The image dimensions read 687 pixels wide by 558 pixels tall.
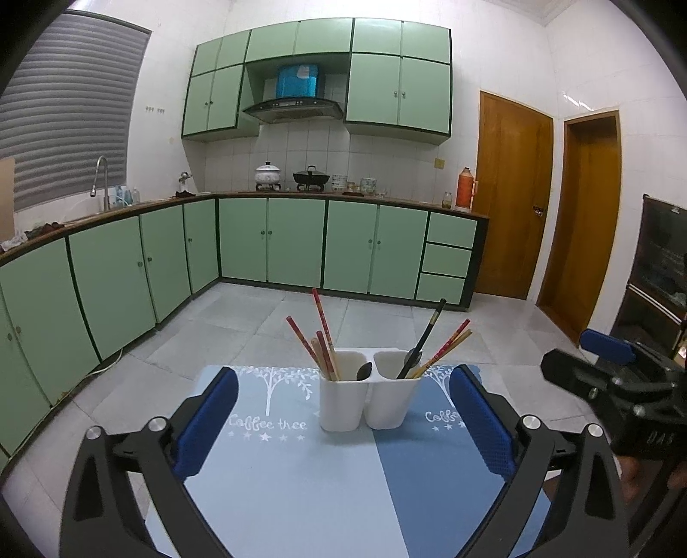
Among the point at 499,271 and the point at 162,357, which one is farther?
the point at 499,271

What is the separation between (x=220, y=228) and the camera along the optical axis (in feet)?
6.546

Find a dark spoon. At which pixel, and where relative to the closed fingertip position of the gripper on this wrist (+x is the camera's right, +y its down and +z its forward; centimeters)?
[364,371], offset (2.9, 7.7, 22.4)

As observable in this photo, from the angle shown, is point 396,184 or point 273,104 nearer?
point 273,104

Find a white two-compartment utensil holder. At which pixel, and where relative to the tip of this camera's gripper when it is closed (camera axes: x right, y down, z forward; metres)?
(368, 397), offset (0.037, 0.121, 0.234)

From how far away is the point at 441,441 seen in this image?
365 millimetres

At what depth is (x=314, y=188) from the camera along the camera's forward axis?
2062 mm

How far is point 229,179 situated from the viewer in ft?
7.652

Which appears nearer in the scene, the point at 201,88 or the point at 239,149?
the point at 201,88

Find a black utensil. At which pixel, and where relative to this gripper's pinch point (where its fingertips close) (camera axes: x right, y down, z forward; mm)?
(422, 339), offset (117, 36, 244)

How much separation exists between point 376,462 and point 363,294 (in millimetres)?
1743

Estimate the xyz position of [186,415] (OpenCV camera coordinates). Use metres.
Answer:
(-0.057, 0.045, 0.076)

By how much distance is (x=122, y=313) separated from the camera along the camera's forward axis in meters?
1.067

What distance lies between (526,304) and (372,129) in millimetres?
2234

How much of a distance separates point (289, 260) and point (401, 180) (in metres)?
1.203

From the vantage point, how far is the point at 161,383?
0.996 metres

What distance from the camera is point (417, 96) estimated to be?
1477 mm

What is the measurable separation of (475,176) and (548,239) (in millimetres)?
1026

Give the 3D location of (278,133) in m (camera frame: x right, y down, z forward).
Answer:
(-0.621, -1.497, 2.115)

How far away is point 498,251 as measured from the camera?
2259 millimetres
